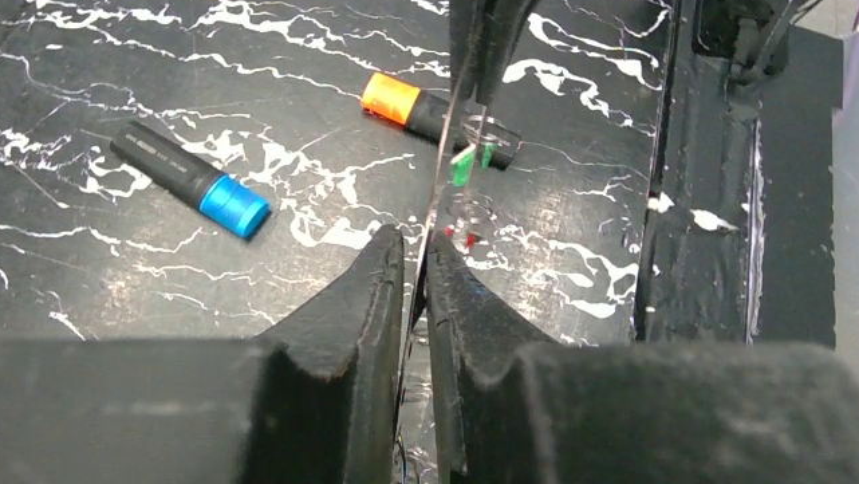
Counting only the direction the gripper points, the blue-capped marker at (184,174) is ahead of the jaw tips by 5 inches.
